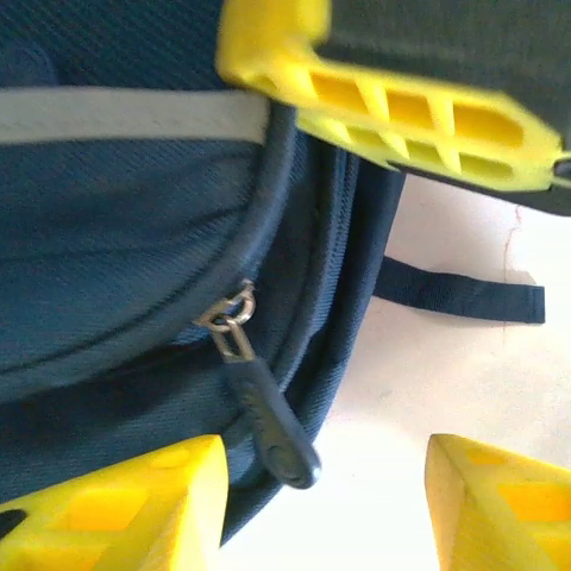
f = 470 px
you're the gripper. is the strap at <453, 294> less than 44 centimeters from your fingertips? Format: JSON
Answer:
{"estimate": true}
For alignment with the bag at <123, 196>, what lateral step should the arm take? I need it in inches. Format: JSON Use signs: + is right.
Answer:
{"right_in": -1.5}
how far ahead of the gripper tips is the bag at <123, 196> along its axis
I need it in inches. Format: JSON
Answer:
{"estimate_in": 0.6}
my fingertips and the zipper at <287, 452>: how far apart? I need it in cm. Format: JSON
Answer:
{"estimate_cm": 0.8}
